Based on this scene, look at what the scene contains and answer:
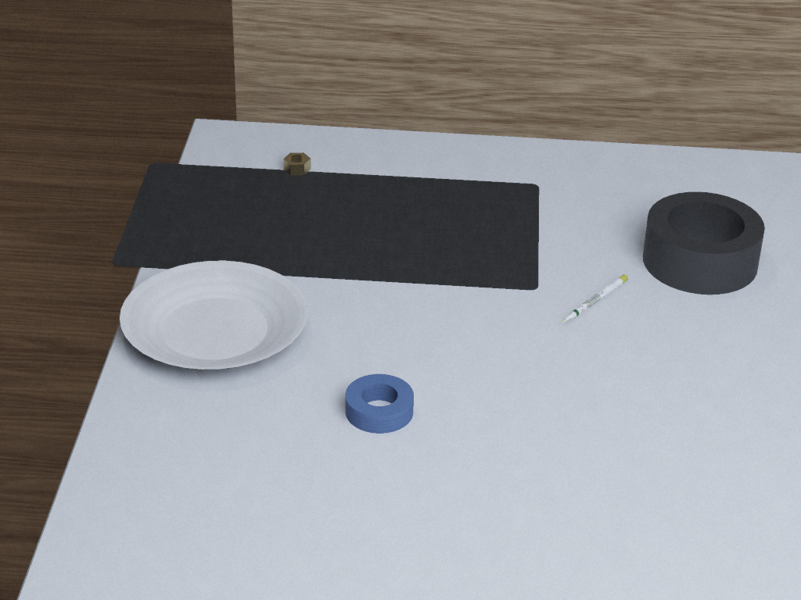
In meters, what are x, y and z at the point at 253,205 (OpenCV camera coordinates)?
(-0.154, -0.099, 1.747)

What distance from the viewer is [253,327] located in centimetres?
156.4

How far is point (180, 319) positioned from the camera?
1572mm

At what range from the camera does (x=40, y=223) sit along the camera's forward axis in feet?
10.67

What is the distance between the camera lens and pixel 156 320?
156.5cm

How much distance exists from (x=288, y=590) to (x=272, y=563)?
0.03 m

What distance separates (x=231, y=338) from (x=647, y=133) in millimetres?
880

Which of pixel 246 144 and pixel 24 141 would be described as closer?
pixel 246 144

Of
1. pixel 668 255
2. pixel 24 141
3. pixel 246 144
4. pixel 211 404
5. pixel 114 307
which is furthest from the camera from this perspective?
pixel 24 141

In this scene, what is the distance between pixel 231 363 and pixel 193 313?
10.4 cm

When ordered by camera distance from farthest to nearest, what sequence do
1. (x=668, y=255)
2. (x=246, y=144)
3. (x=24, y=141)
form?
(x=24, y=141), (x=246, y=144), (x=668, y=255)

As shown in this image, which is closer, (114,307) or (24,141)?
(114,307)

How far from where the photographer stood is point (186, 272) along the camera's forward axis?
5.287ft

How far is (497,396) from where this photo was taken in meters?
1.49

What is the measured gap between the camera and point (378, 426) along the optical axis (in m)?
1.44

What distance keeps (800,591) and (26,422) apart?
1.73 meters

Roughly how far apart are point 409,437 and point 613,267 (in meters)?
0.34

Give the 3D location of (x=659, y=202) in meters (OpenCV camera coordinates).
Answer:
(0.261, -0.098, 1.679)

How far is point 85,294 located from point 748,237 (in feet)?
5.58

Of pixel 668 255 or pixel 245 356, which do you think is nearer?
pixel 245 356

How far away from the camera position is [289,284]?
5.227 ft

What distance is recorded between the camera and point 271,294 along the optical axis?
1.59 meters

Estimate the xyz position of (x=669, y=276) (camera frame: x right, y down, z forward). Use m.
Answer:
(0.263, -0.023, 1.637)
